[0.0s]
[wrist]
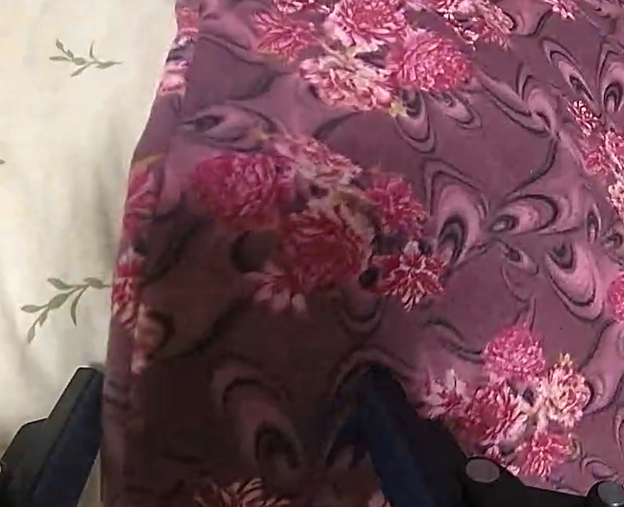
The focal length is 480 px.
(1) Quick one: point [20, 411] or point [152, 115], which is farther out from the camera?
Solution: Point [152, 115]
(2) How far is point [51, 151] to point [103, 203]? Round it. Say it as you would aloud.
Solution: Two centimetres
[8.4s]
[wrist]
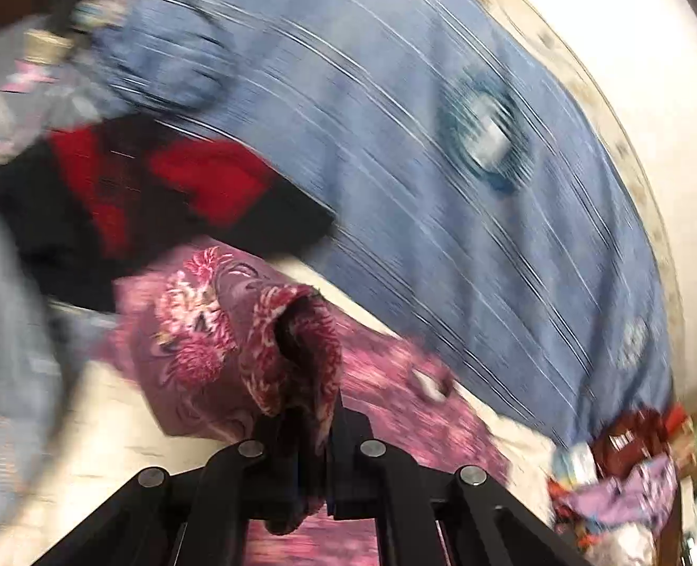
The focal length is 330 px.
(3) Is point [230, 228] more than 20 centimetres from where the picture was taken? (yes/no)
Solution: Yes
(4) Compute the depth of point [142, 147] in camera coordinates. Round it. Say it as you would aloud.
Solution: Twenty-five centimetres
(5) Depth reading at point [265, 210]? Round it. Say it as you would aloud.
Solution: Thirty-two centimetres
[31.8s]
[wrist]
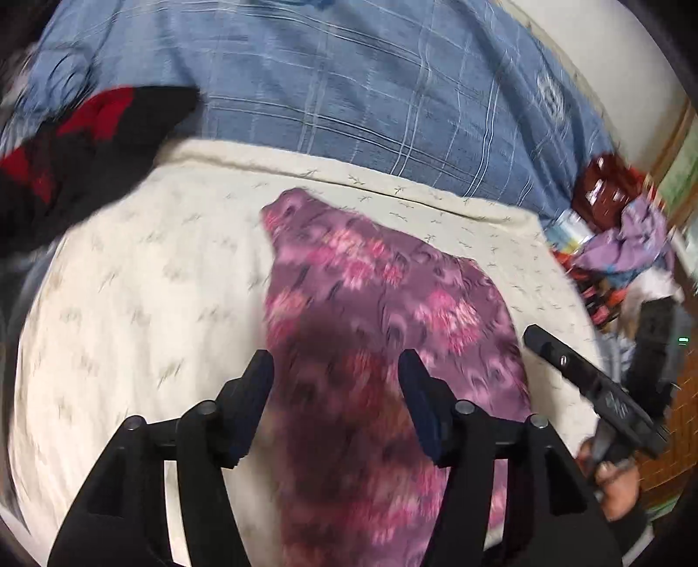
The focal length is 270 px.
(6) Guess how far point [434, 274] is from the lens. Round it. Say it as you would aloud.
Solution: Twenty-one centimetres
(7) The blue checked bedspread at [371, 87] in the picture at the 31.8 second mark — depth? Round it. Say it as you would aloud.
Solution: Thirty centimetres
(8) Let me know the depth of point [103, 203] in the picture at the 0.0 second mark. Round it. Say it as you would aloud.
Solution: Twelve centimetres
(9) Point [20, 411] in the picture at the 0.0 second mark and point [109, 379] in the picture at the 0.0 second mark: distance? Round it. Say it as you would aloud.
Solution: Three centimetres
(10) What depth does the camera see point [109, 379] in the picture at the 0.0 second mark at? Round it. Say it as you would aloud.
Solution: Ten centimetres
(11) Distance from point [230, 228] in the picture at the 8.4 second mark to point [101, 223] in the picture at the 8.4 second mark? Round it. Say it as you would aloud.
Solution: Thirteen centimetres
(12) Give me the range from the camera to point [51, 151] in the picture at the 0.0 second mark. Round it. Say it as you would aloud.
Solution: Twelve centimetres
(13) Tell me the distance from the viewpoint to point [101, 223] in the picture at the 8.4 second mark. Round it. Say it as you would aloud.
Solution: Twenty-two centimetres
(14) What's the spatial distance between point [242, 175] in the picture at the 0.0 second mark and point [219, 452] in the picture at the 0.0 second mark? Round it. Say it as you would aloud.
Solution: Six centimetres
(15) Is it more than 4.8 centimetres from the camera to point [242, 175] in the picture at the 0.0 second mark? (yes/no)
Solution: Yes
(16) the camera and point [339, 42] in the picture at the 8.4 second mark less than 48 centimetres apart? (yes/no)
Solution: Yes
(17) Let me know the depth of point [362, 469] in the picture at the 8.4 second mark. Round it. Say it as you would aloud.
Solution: Seven centimetres
